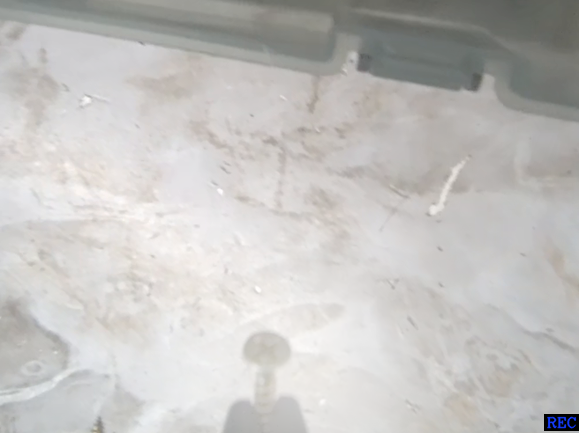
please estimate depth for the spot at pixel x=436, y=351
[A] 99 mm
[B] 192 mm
B

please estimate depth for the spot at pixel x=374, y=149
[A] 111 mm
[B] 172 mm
B

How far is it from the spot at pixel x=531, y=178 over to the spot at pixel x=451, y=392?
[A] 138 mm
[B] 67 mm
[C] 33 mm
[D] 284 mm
B

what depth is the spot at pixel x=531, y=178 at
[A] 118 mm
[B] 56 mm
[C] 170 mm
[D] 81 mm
C

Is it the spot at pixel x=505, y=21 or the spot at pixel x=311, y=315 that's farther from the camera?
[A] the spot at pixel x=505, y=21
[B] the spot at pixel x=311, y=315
B

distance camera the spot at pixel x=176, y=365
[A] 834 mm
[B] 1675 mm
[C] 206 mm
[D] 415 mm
C

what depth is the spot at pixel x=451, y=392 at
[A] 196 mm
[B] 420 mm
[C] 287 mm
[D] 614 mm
A

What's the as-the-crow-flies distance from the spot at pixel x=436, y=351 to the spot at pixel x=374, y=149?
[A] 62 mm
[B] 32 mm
A

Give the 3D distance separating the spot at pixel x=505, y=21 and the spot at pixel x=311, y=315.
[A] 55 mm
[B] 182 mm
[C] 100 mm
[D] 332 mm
C

